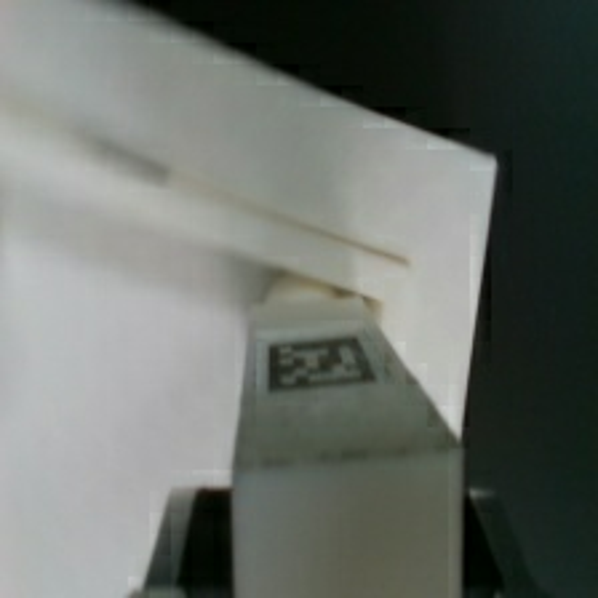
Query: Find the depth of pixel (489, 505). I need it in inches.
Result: 3.4
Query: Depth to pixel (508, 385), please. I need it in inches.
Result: 5.9
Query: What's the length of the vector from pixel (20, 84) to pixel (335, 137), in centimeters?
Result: 8.1
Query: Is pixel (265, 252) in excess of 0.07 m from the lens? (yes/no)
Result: Yes
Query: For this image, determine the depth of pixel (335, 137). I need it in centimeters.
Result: 11.1
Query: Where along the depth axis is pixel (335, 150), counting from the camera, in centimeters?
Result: 11.2
